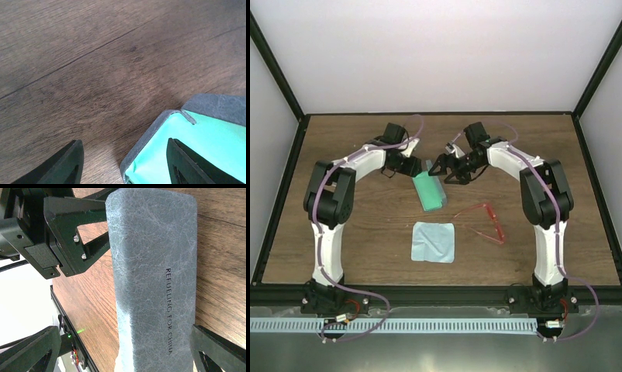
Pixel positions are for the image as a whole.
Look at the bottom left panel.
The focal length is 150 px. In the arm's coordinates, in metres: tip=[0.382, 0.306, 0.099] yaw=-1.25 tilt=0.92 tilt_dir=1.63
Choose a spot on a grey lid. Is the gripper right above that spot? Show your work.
Grey lid: pixel (153, 276)
Spot straight below the gripper: (127, 332)
Gap right in the picture ≈ 0.005 m
Gap up in the picture ≈ 0.035 m
Picture right, in the arm's axes = (cos(yaw), sin(yaw)) = (cos(-1.25), sin(-1.25)) = (0.315, -0.949)
Picture up, in the arm's axes = (-sin(yaw), cos(yaw)) = (0.949, 0.315)
Move = gap right * picture right + gap up * picture up = 0.005 * (0.315, -0.949) + 0.035 * (0.949, 0.315) = (0.035, 0.006) m
Target = tip + move = (0.382, 0.306) + (0.035, 0.006) = (0.417, 0.312) m
Distance to move = sqrt(0.035^2 + 0.006^2) = 0.036 m
Lined up (within 0.02 m)? 0.036 >= 0.02, so no
